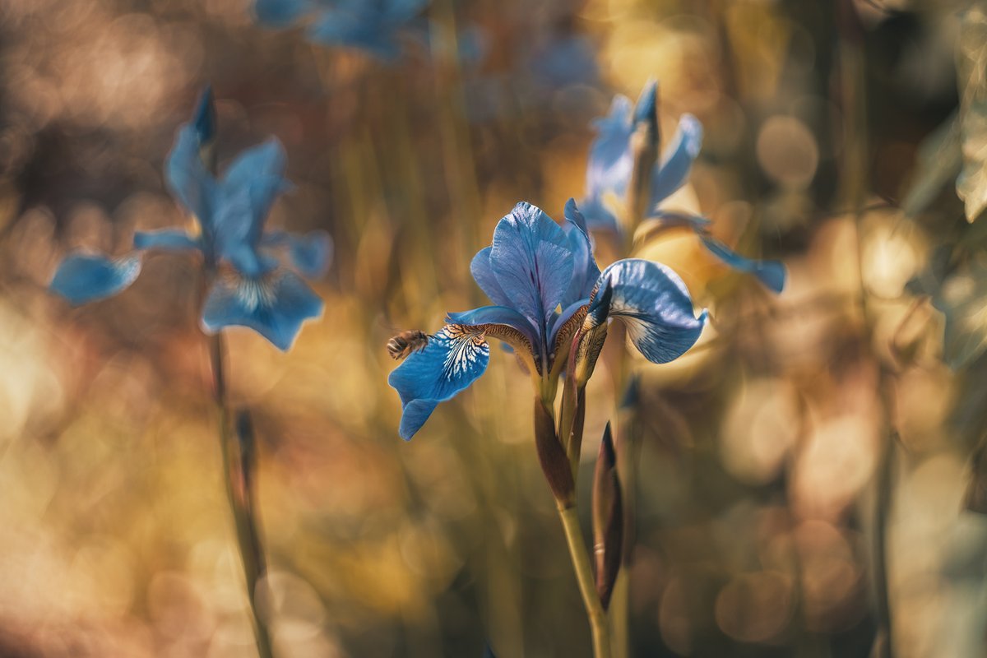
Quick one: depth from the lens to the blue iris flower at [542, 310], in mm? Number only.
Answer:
328
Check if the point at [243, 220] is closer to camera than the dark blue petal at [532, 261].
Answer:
No
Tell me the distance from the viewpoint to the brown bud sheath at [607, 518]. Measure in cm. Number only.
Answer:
33.1
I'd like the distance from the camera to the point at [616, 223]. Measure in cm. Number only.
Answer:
40.9
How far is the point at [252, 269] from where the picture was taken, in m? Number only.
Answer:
0.425
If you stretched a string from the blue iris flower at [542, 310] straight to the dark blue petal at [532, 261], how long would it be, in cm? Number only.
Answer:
1.3
